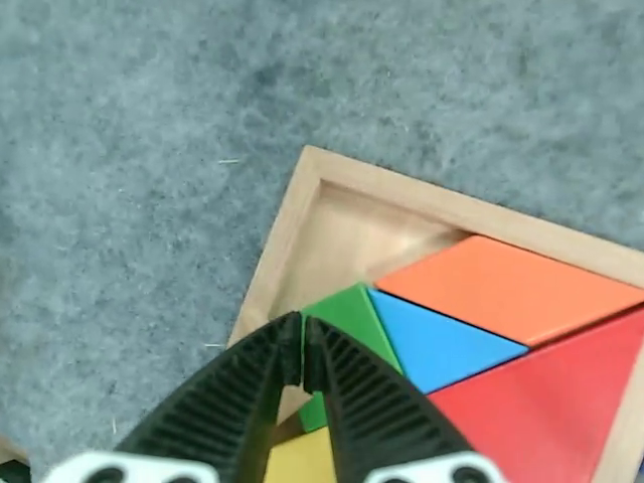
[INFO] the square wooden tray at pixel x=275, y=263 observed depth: 14.9 centimeters.
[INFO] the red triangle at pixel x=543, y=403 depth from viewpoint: 12.4 centimeters.
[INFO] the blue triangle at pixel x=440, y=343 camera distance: 13.2 centimeters.
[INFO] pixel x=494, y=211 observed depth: 13.5 centimeters.
